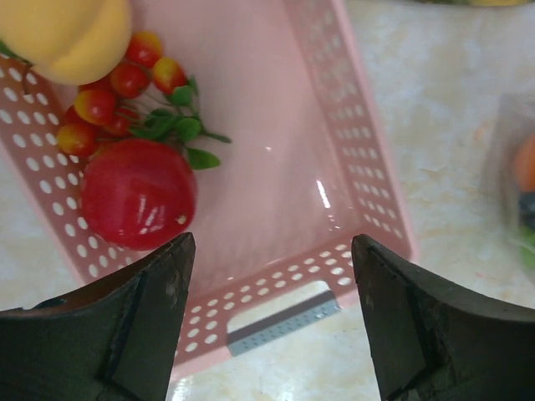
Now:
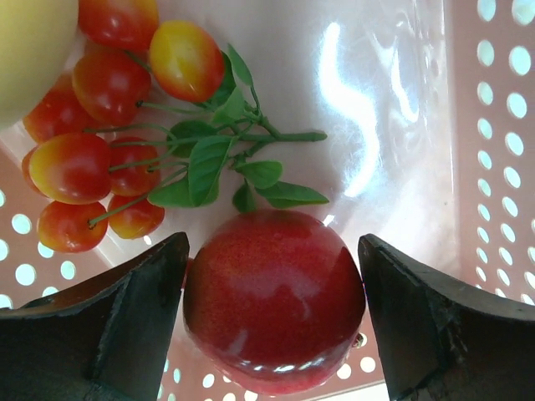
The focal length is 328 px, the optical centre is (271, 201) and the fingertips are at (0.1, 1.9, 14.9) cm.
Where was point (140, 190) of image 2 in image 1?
[124, 133]
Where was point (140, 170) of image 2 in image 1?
[128, 122]
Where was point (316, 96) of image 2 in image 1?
[235, 124]
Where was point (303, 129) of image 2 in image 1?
[220, 133]
